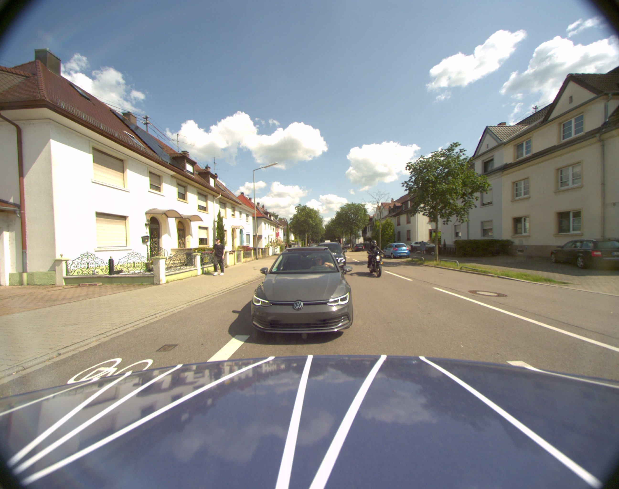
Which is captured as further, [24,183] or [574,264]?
[574,264]

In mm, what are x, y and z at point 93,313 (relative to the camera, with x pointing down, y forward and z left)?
(1601, 5200, 5207)

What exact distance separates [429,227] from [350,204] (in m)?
17.3

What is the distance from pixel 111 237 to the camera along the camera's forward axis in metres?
10.3

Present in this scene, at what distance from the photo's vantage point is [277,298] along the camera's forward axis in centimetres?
355

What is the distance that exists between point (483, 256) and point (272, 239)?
37.1m

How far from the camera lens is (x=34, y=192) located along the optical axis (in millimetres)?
7830

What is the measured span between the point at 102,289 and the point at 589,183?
25271 millimetres

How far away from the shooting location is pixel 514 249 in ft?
59.3

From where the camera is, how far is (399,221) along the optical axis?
4370 centimetres

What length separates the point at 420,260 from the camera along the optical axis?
17091mm

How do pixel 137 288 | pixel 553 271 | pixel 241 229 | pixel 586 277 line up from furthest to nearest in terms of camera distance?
pixel 241 229 > pixel 553 271 > pixel 586 277 > pixel 137 288

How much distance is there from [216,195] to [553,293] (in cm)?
2212

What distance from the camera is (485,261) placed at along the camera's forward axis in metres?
16.1

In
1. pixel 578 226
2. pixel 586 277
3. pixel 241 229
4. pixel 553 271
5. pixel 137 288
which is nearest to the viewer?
pixel 137 288

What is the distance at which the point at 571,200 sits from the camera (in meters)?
14.0

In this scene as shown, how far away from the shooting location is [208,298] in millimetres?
6870

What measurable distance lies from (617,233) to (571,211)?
8.52ft

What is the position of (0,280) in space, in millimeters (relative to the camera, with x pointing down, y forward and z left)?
(1202, 7806, 11142)

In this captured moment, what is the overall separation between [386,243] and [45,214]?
122 feet

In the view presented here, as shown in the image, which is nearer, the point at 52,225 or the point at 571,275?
the point at 52,225

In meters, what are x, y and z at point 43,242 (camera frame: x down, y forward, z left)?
(-0.16, 7.87, 9.67)
